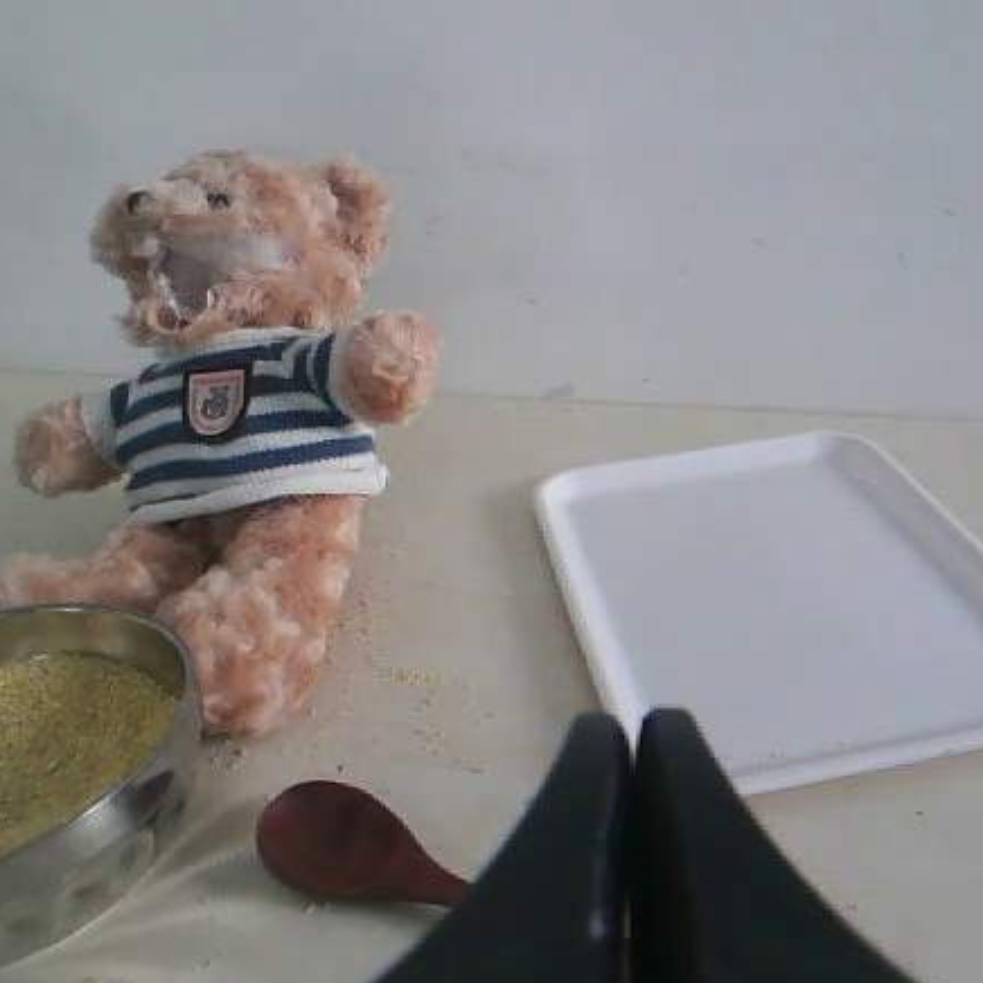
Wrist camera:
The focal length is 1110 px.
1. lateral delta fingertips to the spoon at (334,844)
Estimate: 3.9 in left.
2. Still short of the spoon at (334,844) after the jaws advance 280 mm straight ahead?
No
